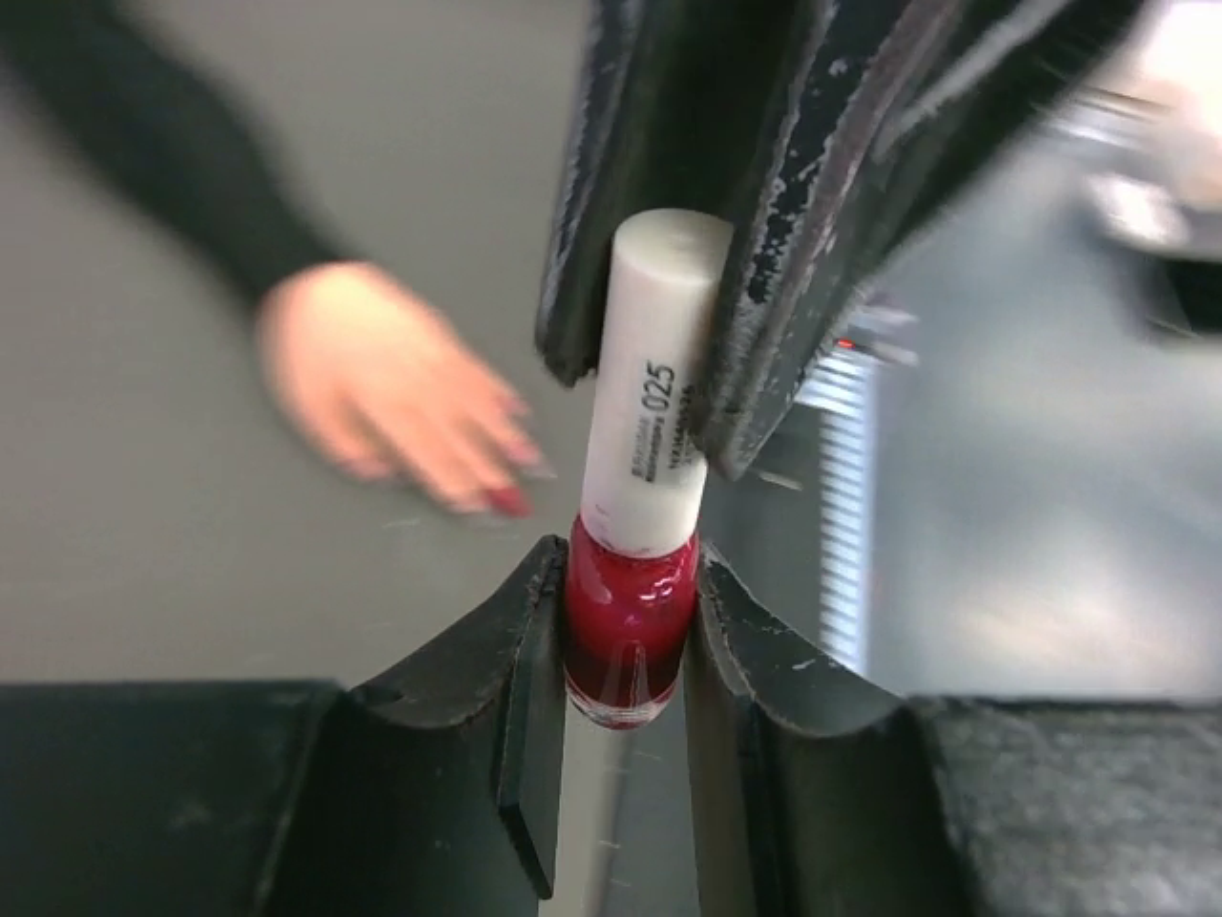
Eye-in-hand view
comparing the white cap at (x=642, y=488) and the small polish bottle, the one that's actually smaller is the white cap.
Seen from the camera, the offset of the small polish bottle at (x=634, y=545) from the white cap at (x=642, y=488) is 0.1 cm to the left, 0.8 cm down and 0.7 cm forward.
